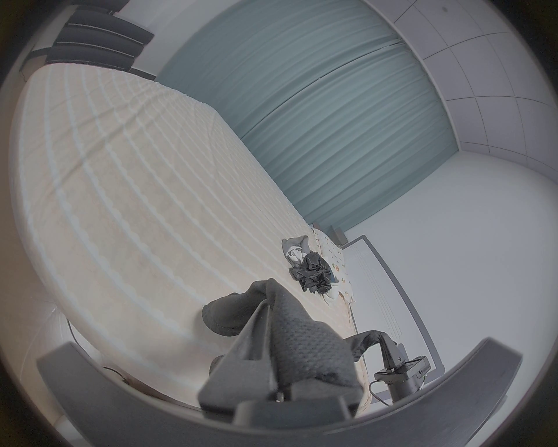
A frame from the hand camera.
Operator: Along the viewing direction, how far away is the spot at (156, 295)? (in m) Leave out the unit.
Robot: 0.19
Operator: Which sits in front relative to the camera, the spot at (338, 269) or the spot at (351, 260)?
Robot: spot at (338, 269)
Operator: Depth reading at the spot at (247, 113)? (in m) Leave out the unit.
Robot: 1.41
